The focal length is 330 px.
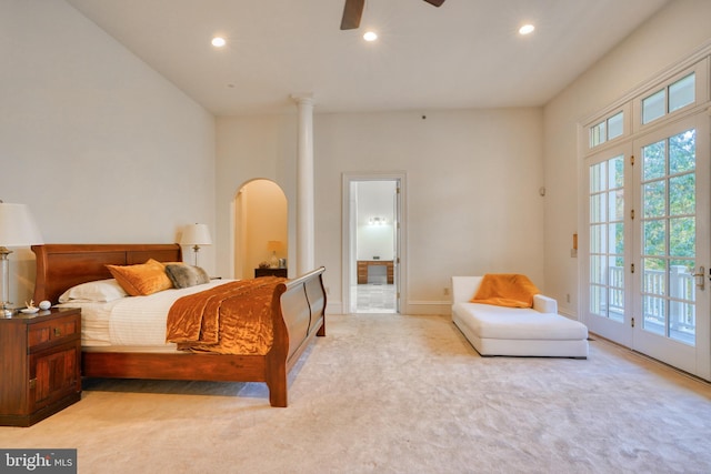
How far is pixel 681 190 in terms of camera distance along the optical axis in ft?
9.59

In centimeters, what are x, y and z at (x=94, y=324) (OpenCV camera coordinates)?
(-198, 67, 252)

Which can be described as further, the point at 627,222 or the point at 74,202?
the point at 627,222

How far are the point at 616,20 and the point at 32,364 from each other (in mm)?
5496

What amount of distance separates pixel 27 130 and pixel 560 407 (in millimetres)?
4430

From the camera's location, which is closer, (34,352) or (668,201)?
(34,352)

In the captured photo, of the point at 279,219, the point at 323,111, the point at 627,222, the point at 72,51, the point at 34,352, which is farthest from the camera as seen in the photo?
the point at 279,219

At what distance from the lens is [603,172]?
3996 mm

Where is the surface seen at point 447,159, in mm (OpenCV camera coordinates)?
(1485, -1260, 5379)

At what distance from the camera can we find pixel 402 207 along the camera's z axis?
538 cm

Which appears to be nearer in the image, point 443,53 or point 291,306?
point 291,306

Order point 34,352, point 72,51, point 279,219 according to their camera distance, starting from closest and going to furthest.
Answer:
point 34,352 → point 72,51 → point 279,219

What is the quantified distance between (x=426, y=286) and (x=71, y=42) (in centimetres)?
506

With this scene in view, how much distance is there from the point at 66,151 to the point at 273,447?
118 inches

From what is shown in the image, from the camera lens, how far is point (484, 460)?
1737 mm

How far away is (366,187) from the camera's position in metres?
10.0

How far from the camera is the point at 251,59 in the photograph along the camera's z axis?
383 centimetres

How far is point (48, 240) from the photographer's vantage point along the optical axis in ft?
8.95

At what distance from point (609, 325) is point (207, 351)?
4260 mm

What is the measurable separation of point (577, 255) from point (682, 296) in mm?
1547

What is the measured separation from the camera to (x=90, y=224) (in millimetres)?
3133

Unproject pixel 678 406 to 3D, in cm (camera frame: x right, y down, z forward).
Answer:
(222, 117, 228)

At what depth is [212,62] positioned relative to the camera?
12.8ft
